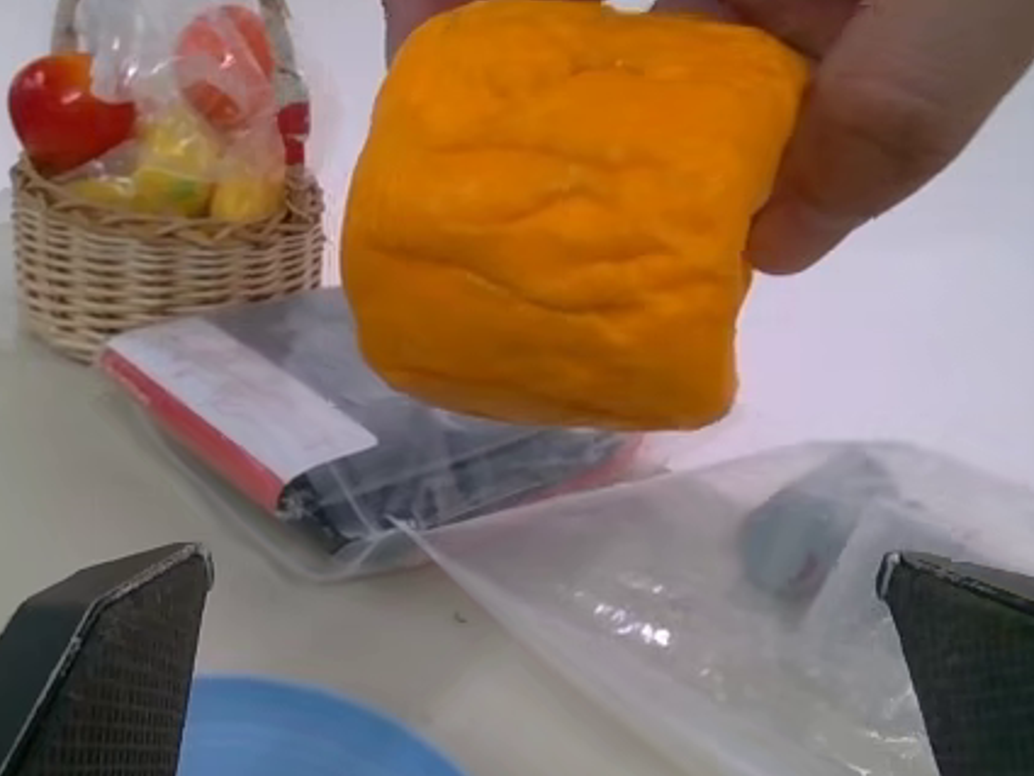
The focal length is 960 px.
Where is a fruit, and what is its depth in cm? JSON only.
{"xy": [62, 122], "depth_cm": 50.9}
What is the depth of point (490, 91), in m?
0.127
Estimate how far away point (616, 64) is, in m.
0.127
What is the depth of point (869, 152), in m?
0.128
